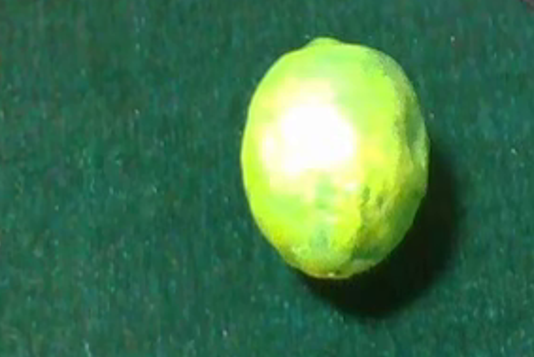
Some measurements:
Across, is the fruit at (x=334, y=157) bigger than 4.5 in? No
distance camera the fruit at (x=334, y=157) 360 mm
